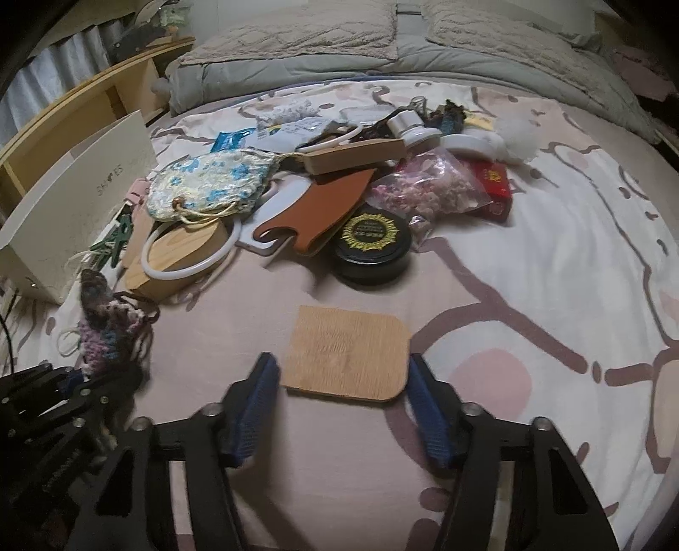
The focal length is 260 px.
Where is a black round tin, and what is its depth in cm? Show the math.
Location: (371, 247)
Endpoints: (335, 235), (408, 258)
Span in the image = sqrt((408 - 335)**2 + (258 - 235)**2) = 77 px
Actual span ~ 4.1 cm
Distance from the camera = focal length * actual span / span in the image = 260 * 4.1 / 77 = 13.8 cm
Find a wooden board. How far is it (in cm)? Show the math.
Location: (343, 352)
Endpoints: (289, 346), (407, 361)
Span in the image = sqrt((407 - 289)**2 + (361 - 346)**2) = 119 px
Actual span ~ 5.3 cm
Distance from the camera = focal length * actual span / span in the image = 260 * 5.3 / 119 = 11.6 cm
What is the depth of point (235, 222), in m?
0.169
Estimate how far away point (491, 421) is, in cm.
6.7
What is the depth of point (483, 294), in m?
0.127
